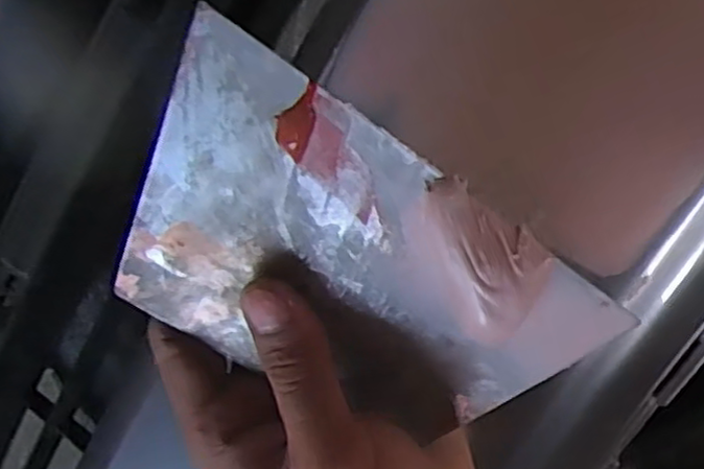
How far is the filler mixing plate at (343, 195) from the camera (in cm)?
22.4
